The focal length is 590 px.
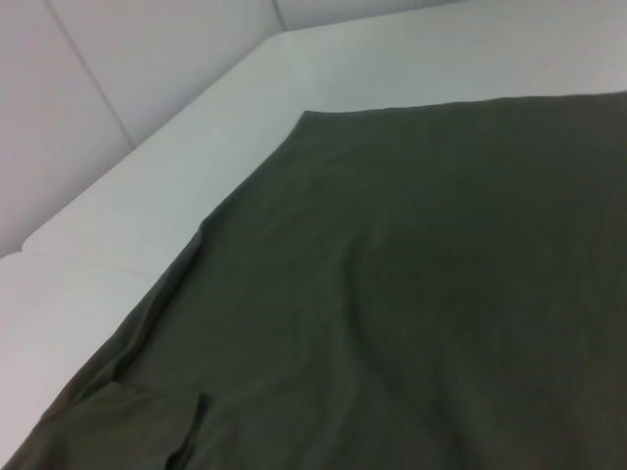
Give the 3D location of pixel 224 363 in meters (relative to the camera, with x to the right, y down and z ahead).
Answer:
(-0.068, 0.091, 0.431)

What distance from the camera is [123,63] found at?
2.840ft

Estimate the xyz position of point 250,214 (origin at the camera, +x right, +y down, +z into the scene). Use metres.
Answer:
(-0.068, -0.023, 0.593)

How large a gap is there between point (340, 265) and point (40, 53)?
0.54 meters

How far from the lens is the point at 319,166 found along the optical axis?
62.0 centimetres

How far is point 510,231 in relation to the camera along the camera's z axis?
17.25 inches

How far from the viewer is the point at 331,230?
0.52 m

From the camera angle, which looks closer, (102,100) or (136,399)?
(136,399)

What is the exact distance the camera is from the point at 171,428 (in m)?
0.40

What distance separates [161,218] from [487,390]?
0.43m

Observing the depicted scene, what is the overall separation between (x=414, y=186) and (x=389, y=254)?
0.09 m

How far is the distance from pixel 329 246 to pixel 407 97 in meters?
0.26

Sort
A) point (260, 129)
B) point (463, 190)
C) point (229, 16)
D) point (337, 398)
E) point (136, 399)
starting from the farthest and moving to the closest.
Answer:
point (229, 16), point (260, 129), point (463, 190), point (136, 399), point (337, 398)

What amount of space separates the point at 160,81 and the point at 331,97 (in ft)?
1.02

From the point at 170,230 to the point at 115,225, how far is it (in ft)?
0.33

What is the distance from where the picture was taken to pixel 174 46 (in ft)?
3.06

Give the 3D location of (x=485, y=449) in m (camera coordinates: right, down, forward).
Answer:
(0.086, 0.109, 0.309)

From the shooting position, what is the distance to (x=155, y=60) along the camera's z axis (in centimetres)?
90.7

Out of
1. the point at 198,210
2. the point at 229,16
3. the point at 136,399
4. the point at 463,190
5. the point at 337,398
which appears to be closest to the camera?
the point at 337,398

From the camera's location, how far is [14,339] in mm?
571

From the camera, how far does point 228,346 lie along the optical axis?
0.45 meters

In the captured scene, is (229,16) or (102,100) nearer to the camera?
(102,100)
